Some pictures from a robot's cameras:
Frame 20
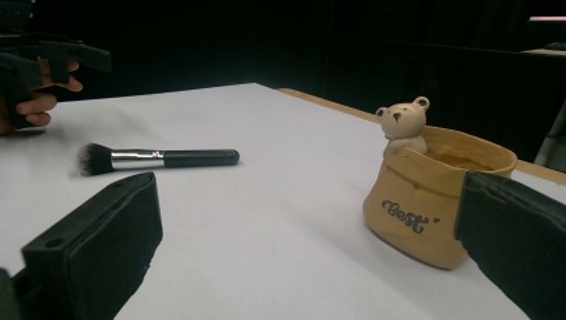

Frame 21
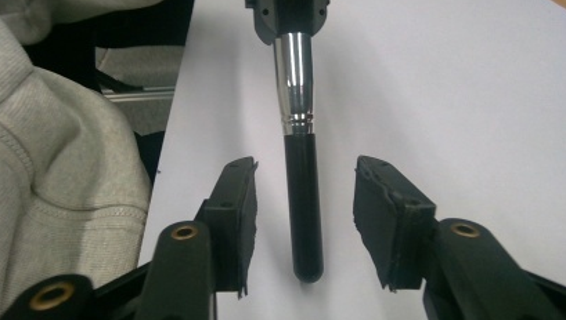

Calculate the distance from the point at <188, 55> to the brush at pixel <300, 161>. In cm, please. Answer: 24.0 cm.
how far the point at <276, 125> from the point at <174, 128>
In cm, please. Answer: 8.5 cm.
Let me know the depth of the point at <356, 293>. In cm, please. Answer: 16.6 cm.
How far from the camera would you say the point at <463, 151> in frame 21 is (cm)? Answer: 23.7 cm.
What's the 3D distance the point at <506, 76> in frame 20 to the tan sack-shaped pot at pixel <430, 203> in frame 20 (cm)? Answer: 176.4 cm.
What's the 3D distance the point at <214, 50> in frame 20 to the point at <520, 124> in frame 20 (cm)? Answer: 163.1 cm.
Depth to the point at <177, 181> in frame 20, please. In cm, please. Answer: 29.4 cm.
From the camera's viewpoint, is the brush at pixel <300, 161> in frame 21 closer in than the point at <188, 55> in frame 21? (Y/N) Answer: Y.
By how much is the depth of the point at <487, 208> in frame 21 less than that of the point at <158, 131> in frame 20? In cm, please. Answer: 21.2 cm.
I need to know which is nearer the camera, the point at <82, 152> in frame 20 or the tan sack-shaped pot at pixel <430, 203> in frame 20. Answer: The tan sack-shaped pot at pixel <430, 203> in frame 20.
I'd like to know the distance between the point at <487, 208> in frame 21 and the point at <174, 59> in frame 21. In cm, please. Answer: 166.2 cm.
